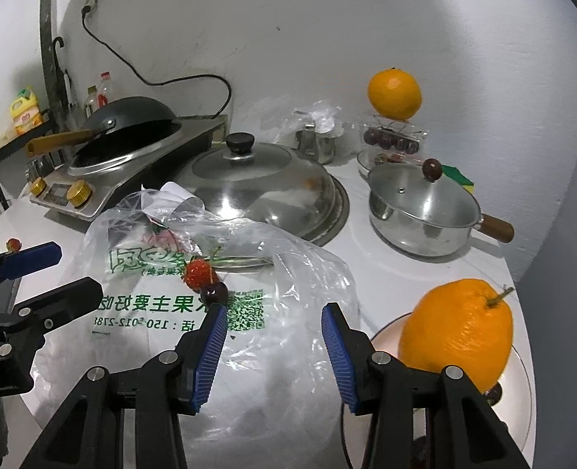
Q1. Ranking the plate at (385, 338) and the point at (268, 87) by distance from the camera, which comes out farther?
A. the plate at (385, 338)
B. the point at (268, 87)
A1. B

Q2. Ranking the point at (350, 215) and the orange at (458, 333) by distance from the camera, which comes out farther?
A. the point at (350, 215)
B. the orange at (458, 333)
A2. A

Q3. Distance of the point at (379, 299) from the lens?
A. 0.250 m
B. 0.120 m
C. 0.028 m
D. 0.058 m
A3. A

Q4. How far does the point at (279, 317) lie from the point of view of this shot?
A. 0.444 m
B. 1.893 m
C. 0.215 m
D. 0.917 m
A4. C

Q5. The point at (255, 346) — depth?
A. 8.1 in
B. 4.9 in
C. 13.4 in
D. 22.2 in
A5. A

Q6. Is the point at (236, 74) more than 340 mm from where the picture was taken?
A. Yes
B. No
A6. A

